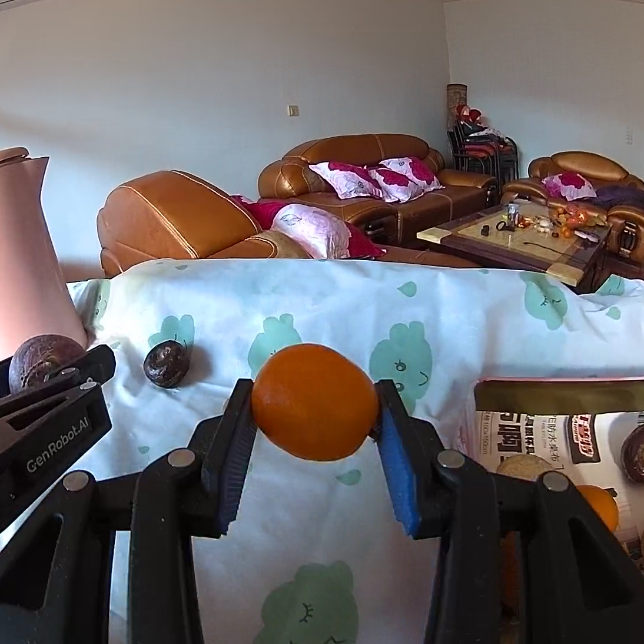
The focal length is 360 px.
Input: Hauling the dark fruit at <168, 359> over to the kettle, which side of the dark fruit at <168, 359> is the trailing side, left or right?
Output: Right.
Input: To guide a person at the camera from the dark fruit at <168, 359> to the kettle, do I say go right or left?
Output: Left.
Input: In pixel coordinates where y counts downward from the top row, which of the dark fruit at <168, 359> or the kettle has the larger y value?
Output: The dark fruit.
Input: If pixel rows were numbered from the bottom of the photo upward, which of the dark fruit at <168, 359> or the kettle would sit on a lower-numbered row?
Output: The dark fruit.
Input: If I tell someone to run a cable straight from the camera to one object, which needs more cable, the orange at <315, 404> or the kettle?
Output: The kettle.
